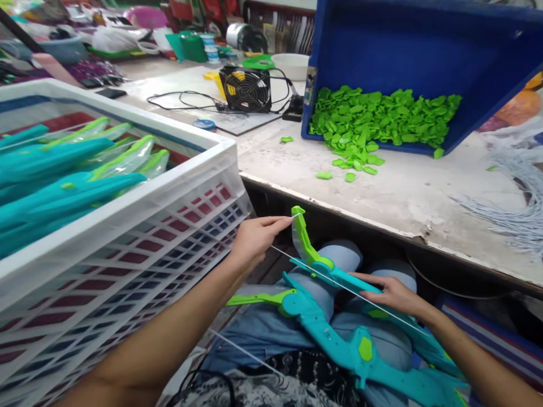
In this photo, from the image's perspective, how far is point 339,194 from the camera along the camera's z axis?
415mm

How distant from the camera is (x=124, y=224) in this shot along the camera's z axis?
0.928 ft

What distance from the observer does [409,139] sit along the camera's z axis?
1.685 feet

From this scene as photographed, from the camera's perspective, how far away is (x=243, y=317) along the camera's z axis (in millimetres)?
385

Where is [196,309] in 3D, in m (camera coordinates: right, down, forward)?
(-0.089, 0.173, 0.242)

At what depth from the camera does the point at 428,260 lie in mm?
571

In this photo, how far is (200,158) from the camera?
0.979 feet

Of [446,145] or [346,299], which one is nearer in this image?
[346,299]

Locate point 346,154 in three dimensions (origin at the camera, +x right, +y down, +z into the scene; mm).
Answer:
(219, -190, 493)

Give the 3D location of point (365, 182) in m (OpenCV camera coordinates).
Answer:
(0.248, -0.074, 0.438)

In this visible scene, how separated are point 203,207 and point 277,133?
41.4cm

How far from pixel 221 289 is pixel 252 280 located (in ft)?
2.53

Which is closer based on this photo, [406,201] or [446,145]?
[406,201]

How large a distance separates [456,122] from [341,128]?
0.35m

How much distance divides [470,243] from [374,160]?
350 millimetres

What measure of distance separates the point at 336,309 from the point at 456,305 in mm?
458

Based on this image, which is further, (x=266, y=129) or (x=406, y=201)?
(x=266, y=129)

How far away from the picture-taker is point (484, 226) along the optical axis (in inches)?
13.13

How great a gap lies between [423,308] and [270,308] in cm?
28.0

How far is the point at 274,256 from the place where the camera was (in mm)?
1012

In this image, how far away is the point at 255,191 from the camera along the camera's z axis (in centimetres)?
51.0
